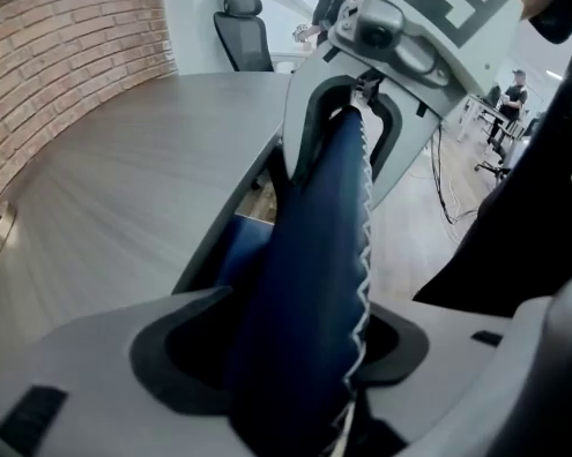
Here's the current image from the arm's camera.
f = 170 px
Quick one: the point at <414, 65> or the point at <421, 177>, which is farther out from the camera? The point at <421, 177>
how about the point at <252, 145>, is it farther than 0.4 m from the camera No
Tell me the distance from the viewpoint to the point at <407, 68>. ~0.066 m
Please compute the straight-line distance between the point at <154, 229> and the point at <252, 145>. ~0.139 m
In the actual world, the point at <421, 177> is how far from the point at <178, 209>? ~1.807 m
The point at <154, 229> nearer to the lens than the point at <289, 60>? Yes
